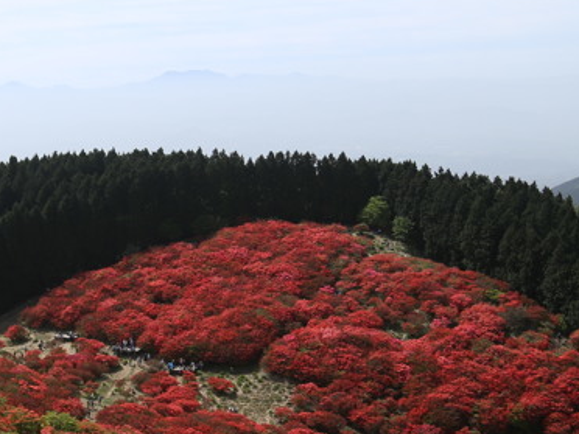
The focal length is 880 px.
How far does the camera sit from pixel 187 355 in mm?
53740

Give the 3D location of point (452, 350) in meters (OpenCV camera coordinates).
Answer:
(9.30, 7.99, 54.18)

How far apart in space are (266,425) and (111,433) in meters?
16.0

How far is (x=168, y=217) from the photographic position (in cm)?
7446

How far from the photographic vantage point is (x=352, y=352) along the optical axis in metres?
53.2

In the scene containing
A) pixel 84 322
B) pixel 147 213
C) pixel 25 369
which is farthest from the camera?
pixel 147 213

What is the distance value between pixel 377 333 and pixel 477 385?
7.52 metres

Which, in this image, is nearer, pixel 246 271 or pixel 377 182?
pixel 246 271

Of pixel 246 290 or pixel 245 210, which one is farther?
pixel 245 210

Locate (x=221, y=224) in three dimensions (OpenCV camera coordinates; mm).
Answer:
(-5838, 697, 75578)

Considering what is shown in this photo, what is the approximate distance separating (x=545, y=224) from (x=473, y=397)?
1875cm

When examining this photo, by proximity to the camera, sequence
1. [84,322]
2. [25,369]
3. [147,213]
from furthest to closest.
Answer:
[147,213] → [84,322] → [25,369]

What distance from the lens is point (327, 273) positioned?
210 ft

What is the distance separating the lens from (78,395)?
156ft

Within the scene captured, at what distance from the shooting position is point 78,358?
172 ft

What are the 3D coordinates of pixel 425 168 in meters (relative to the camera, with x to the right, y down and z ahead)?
(10.50, -3.63, 75.67)

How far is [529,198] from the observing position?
68427 mm

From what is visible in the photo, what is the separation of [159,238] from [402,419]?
3158cm

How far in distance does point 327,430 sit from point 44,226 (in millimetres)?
32771

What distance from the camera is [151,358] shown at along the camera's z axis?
54169 millimetres

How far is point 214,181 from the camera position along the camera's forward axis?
7695cm

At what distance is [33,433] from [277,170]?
170ft

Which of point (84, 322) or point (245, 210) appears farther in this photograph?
point (245, 210)
